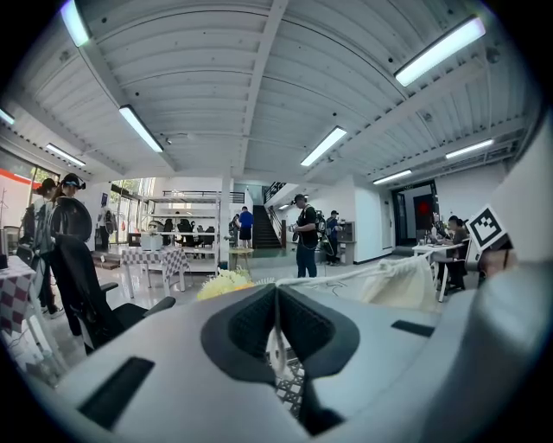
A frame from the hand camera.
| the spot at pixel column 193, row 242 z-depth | 3.349 meters |
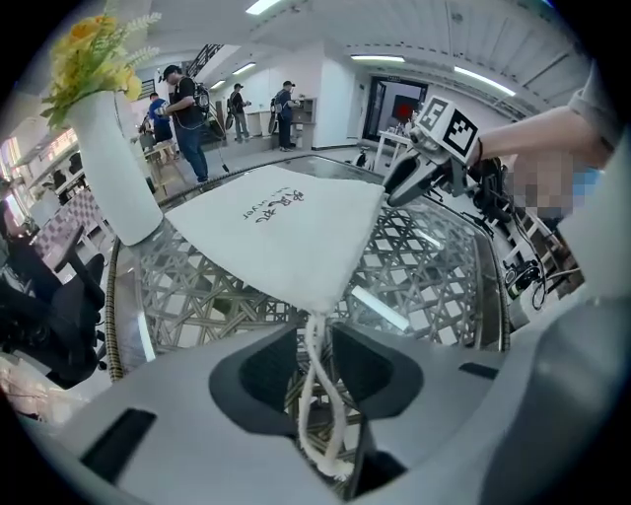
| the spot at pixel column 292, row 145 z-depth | 3.538 meters |
